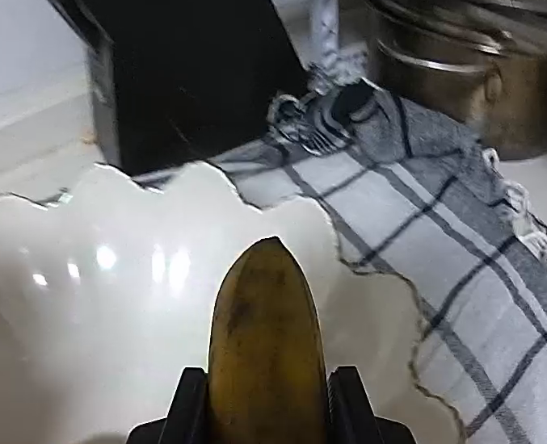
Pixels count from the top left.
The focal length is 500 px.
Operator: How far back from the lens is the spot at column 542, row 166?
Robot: The spot at column 542, row 166 sits about 35.7 cm away.
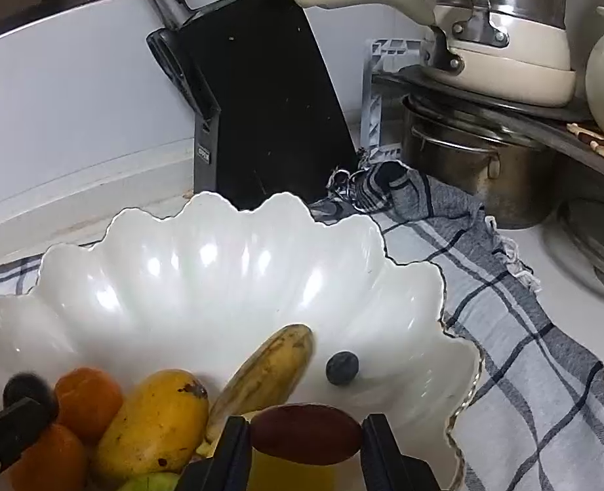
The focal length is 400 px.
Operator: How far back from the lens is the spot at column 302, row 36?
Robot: The spot at column 302, row 36 sits about 32.8 cm away.
